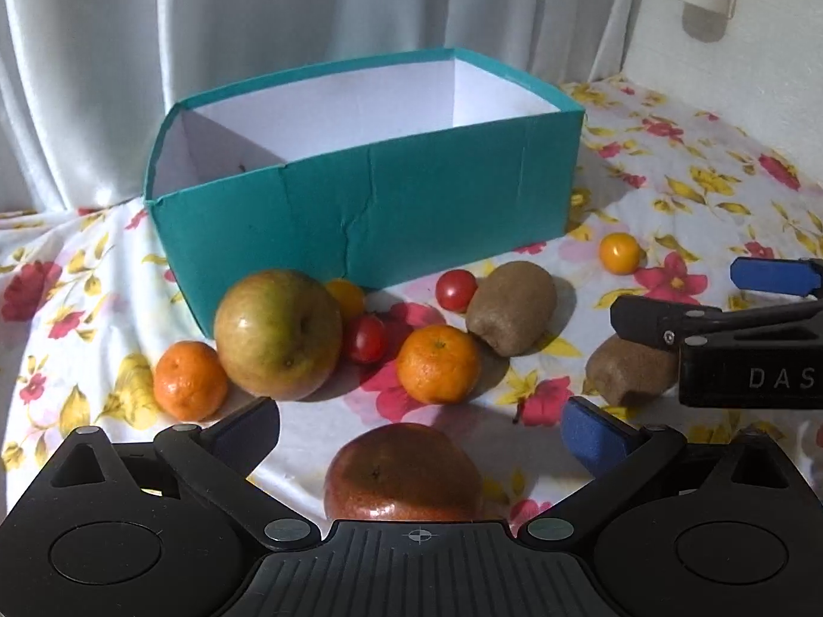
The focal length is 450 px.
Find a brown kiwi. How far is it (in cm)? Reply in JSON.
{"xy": [511, 309], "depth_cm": 24.6}
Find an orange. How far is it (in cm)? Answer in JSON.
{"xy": [438, 360], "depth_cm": 22.5}
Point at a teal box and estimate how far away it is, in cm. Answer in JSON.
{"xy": [378, 172], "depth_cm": 24.8}
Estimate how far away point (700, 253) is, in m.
0.335
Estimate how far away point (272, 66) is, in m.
0.435
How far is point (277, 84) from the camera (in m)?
0.381
